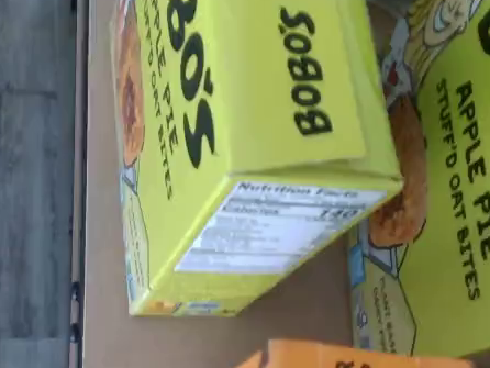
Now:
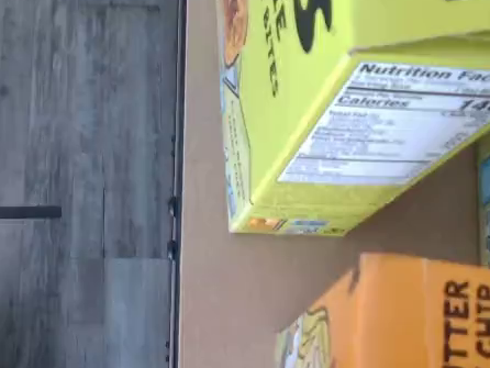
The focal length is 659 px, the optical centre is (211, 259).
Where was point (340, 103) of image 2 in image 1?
[224, 210]
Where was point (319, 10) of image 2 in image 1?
[204, 136]
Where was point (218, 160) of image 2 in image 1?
[117, 248]
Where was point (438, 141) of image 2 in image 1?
[306, 239]
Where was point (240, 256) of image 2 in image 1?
[140, 337]
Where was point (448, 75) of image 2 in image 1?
[308, 191]
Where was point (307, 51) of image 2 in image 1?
[195, 166]
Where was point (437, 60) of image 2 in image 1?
[299, 181]
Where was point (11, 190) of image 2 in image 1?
out of view
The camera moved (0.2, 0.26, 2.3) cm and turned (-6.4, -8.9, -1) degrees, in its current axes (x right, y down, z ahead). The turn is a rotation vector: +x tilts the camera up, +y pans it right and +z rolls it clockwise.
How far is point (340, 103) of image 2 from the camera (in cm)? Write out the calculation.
In image 1: (224, 210)
Lens distortion: small
With the camera's turn undone = (224, 210) rotated by (6.4, 8.9, 1) degrees = (330, 135)
Parallax in y = 135 − 103 = 32 px
Pixels from centre = 135 − 259 = -124 px
Depth = (focal length × move down − pixels from centre × move ahead) / parallax = (659 × 0.26 − (-124) × 2.3) / 32 = (171.34 − (-285.2)) / 32 = 456.54 / 32 = 14.3 cm
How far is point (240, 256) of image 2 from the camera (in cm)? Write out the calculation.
In image 1: (140, 337)
Lens distortion: small
With the camera's turn undone = (140, 337) rotated by (6.4, 8.9, 1) degrees = (242, 262)
Parallax in y = 262 − 256 = 6 px, too small to triangulate
Depth ≈ 27.1 cm
